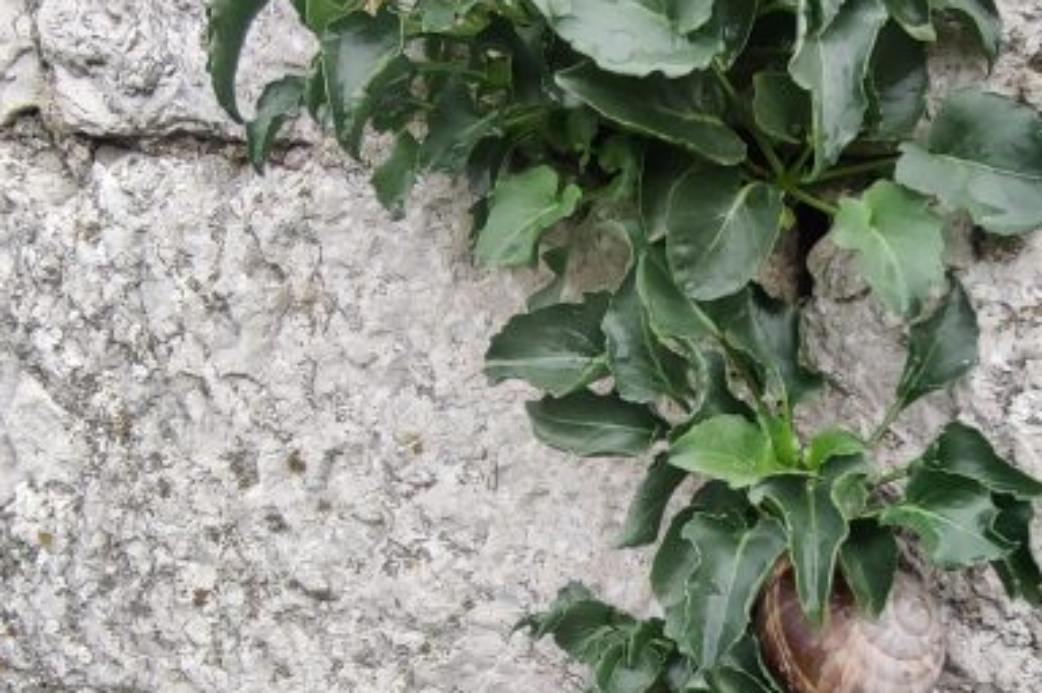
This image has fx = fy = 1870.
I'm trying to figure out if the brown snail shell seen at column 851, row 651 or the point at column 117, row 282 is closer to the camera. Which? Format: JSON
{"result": "brown snail shell seen at column 851, row 651"}
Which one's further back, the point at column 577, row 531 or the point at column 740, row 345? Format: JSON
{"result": "point at column 577, row 531"}
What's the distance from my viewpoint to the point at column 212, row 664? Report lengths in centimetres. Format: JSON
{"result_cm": 46.4}
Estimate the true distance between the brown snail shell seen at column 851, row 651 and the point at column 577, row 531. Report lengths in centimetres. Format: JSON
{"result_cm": 9.5}
